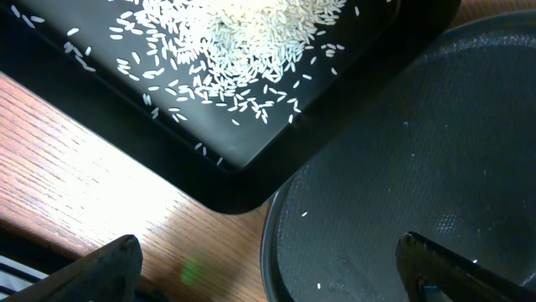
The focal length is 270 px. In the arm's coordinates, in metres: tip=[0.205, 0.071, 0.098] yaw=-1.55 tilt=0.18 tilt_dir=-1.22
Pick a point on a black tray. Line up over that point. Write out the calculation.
Black tray: at (265, 150)
Going straight down, the gripper lands at: (244, 140)
Offset right in the picture ≈ 0.015 m
Offset up in the picture ≈ -0.008 m
Picture right, in the arm's axes = (cos(yaw), sin(yaw)) = (cos(-1.55), sin(-1.55)) = (0.021, -1.000)
Picture up, in the arm's axes = (-sin(yaw), cos(yaw)) = (1.000, 0.021)
Move = offset right × picture right + offset up × picture up = 0.015 × (0.021, -1.000) + (-0.008) × (1.000, 0.021) = (-0.008, -0.015) m
Target = tip + move = (0.205, 0.071) + (-0.008, -0.015) = (0.197, 0.056) m
Distance to move = √((-0.008)² + (-0.015)²) = 0.017 m
Lined up to begin with (within 0.02 m)? 0.017 < 0.02, so yes
